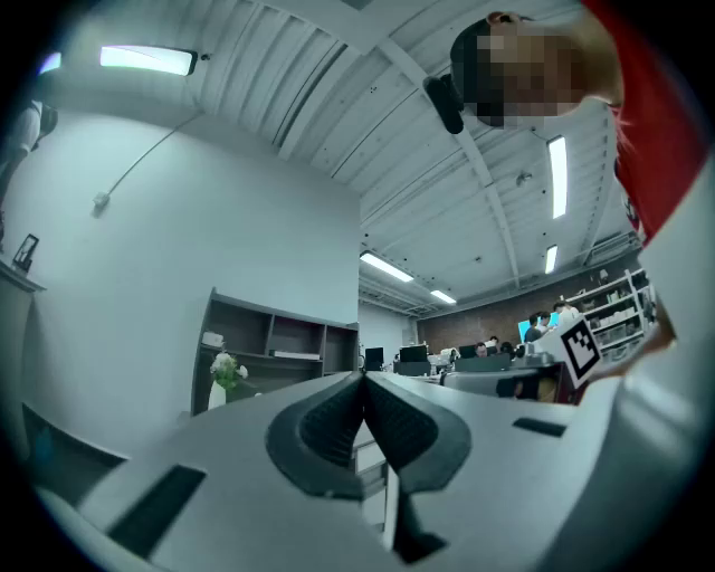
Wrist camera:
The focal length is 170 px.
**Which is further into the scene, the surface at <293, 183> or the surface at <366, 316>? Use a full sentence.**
Comparing how far the surface at <293, 183> and the surface at <366, 316> are from the camera, the farther is the surface at <366, 316>.

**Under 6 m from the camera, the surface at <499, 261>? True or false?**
True

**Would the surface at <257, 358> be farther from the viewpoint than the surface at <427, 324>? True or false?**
False

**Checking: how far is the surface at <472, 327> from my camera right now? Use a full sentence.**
The z-distance from the camera to the surface at <472, 327> is 4.28 m.

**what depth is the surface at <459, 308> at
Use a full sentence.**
Relative to the camera, the surface at <459, 308> sits at a depth of 4.51 m.

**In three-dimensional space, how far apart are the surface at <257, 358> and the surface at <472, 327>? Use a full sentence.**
As the crow flies, the surface at <257, 358> to the surface at <472, 327> is 5.26 m.

